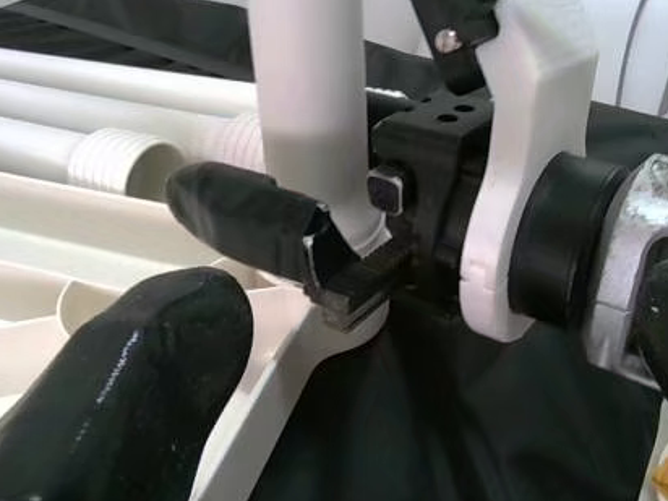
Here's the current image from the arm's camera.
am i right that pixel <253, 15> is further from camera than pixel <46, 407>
Yes
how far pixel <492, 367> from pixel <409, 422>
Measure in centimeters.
4.7 centimeters
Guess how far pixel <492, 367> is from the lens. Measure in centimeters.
28.2 centimeters
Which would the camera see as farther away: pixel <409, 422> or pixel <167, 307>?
Pixel <409, 422>
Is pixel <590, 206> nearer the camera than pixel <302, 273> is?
Yes
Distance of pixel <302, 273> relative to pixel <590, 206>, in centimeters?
8.5 centimeters
